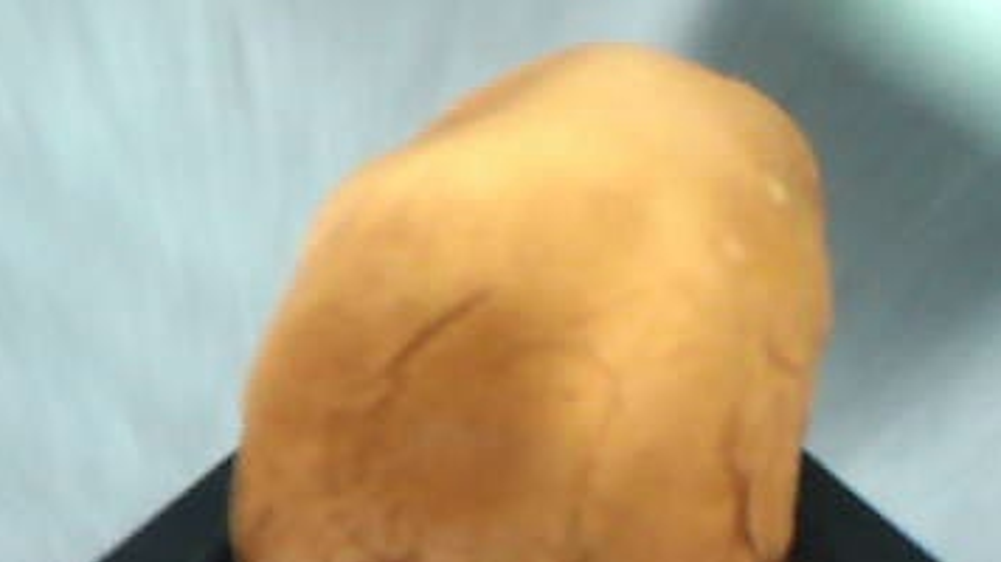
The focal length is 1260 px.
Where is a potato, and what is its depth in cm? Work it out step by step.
Location: (532, 459)
Edge pixels: (239, 443), (798, 458)
Span in the image = sqrt((798 - 239)^2 + (458 - 443)^2) = 559 px
Physical span: about 4.3 cm
Distance = focal length * physical span / span in the image = 1260 * 4.3 / 559 = 9.7 cm
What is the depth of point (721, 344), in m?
0.092
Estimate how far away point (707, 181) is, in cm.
9.6
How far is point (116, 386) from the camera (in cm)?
22.4
